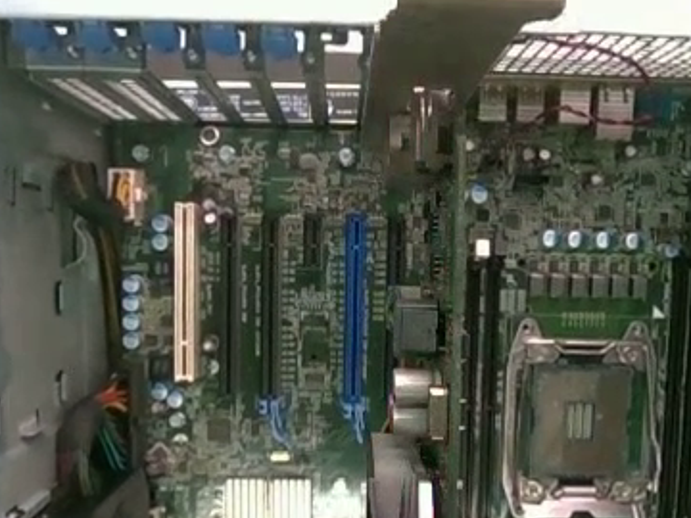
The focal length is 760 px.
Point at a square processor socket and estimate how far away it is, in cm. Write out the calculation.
Location: (578, 411)
Endpoints: (574, 480), (579, 365)
Apparent size = √((579 - 574)² + (480 - 365)²) = 115 px
Actual size ≈ 5.9 cm
Distance from the camera = focal length × actual size / apparent size = 760 × 5.9 / 115 = 39.0 cm
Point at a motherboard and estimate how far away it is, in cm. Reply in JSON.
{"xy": [317, 306], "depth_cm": 37.5}
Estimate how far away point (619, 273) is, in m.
0.377
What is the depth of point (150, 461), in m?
0.375
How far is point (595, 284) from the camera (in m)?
0.374
